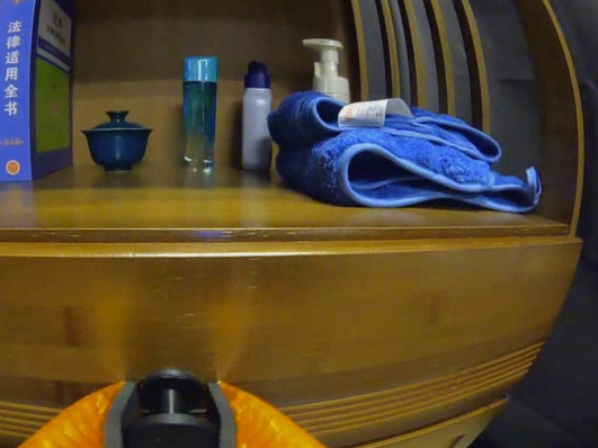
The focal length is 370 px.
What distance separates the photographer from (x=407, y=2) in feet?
1.143

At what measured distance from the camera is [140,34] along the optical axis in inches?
15.69

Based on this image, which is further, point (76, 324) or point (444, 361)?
point (444, 361)

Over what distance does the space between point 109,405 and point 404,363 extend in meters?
0.132

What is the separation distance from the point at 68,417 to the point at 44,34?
1.303 feet

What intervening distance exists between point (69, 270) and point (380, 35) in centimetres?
48.7

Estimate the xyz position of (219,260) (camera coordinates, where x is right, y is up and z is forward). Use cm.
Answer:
(-2.7, -1.4, 12.1)

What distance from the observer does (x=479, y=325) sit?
17.7cm

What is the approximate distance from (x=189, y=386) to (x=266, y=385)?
1.32 inches

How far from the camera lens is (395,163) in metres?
0.216

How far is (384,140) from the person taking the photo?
21.6 centimetres

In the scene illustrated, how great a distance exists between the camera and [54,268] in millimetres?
102

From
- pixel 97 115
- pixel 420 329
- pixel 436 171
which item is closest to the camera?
pixel 420 329

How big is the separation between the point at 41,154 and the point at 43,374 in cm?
28.7

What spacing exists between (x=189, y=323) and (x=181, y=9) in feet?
1.588

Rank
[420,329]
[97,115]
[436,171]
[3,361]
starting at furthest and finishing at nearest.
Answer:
[97,115], [436,171], [420,329], [3,361]

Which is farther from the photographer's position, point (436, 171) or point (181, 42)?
point (181, 42)

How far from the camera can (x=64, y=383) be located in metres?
0.109

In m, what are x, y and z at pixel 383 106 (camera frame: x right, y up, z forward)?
(0.061, 0.087, 0.230)

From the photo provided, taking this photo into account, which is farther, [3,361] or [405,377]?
[405,377]

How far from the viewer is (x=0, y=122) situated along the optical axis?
244 millimetres

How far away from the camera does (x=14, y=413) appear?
0.103m

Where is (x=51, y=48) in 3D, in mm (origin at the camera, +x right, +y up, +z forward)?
(-248, 232, 295)
